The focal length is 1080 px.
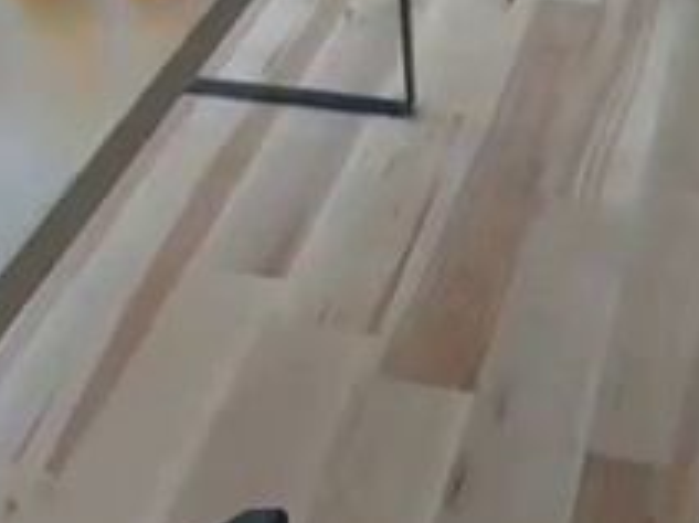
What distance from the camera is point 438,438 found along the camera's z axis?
1.247ft

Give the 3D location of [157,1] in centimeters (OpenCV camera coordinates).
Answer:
(-5.4, -7.4, 32.4)

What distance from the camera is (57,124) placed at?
0.924 ft

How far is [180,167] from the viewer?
0.52 meters

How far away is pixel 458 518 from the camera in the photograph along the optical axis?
0.35 metres

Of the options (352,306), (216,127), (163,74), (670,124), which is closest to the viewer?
(163,74)

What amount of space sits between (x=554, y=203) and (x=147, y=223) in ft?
0.59

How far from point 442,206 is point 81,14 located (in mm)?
198

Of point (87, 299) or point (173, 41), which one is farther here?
point (87, 299)

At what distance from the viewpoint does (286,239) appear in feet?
1.55

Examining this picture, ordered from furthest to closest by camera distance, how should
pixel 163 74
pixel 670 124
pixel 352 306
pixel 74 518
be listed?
pixel 670 124, pixel 352 306, pixel 74 518, pixel 163 74

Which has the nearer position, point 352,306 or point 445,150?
point 352,306

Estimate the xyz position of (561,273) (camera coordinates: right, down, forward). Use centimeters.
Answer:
(8.7, 0.5, 43.6)

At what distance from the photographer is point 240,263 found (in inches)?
18.25

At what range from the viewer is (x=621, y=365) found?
15.56 inches

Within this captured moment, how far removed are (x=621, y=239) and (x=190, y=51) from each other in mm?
215

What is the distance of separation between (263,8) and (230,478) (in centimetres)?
32.4

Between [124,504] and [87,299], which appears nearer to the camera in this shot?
[124,504]

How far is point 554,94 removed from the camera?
53.2cm

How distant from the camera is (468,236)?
0.46 m

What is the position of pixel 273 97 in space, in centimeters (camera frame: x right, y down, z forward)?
(-3.6, -8.0, 55.1)

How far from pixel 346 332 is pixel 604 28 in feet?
0.82

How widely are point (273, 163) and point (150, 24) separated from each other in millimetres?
199
